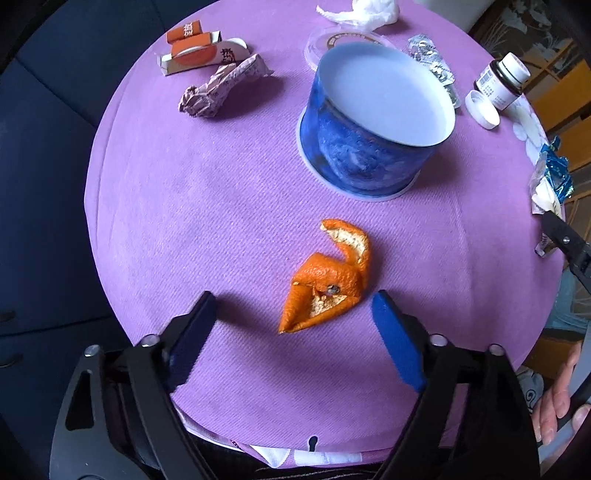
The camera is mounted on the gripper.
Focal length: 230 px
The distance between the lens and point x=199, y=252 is 12.1 cm.
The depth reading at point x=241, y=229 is 12.3 cm.
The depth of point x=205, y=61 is 13.2 cm.
